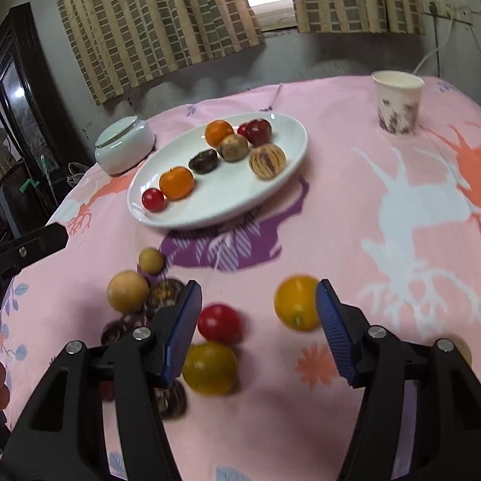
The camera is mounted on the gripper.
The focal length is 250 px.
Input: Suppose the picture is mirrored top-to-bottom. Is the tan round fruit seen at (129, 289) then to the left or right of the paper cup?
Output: Left.
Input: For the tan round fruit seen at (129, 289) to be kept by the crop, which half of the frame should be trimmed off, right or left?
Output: Right.
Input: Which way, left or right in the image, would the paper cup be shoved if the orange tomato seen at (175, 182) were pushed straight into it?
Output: Right.
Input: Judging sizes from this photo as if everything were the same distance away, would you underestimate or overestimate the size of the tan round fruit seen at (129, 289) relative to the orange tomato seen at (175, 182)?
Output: Overestimate.
